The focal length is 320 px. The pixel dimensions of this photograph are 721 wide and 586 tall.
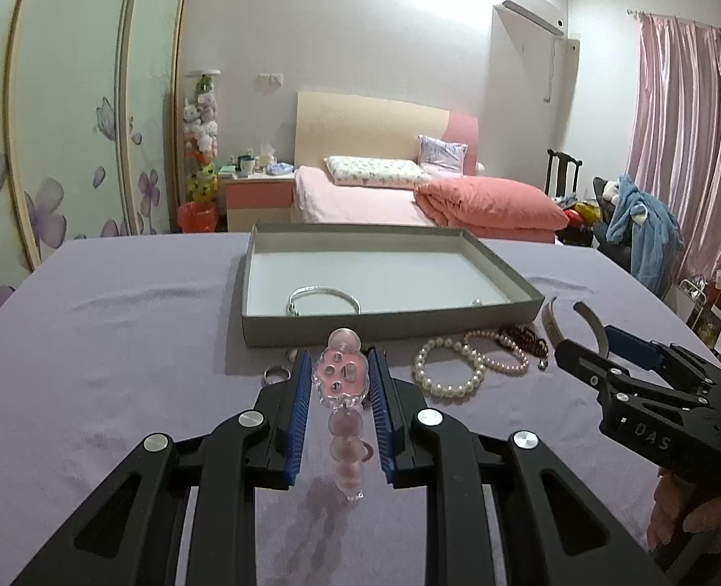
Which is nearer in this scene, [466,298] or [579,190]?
[466,298]

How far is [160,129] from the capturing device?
4.792 feet

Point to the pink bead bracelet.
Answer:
(341, 381)

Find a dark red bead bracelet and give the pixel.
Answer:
[526, 343]

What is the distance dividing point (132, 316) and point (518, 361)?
1.278ft

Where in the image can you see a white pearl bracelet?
(449,371)

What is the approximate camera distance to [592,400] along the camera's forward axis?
0.24 metres

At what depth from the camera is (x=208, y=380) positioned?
0.22 metres

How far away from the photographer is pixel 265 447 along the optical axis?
0.232 ft

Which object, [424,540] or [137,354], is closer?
[424,540]

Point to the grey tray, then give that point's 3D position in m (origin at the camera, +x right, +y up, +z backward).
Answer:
(392, 328), at (0.029, -0.032, -0.281)

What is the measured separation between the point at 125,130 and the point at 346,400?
157.2cm

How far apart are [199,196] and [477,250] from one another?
1961mm

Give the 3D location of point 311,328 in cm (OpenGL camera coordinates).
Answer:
(-4.0, -2.9, -25.8)

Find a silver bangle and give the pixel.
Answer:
[324, 299]

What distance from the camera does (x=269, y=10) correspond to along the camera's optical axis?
1.44 meters

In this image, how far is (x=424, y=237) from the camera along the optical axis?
473mm

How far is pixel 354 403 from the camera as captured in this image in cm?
11.3

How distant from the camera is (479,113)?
2.21m

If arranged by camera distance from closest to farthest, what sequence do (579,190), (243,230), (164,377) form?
(164,377) < (243,230) < (579,190)

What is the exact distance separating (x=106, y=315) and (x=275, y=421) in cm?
29.5

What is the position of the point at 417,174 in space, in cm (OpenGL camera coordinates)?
(37.3, 76.0, -193.0)

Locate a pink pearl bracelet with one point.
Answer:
(501, 356)
